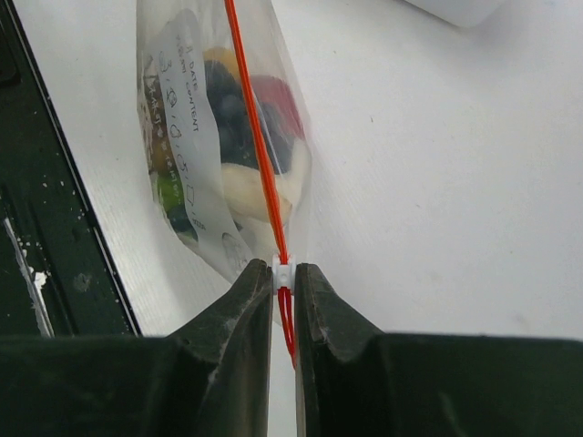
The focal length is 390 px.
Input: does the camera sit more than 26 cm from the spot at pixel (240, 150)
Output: no
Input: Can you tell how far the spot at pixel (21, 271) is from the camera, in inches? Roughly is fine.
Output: Estimated at 14 in.
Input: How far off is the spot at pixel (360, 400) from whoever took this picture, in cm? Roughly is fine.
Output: 5 cm from the camera.
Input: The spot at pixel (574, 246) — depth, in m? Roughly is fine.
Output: 0.44 m, roughly.
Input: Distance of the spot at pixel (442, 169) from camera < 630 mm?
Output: yes
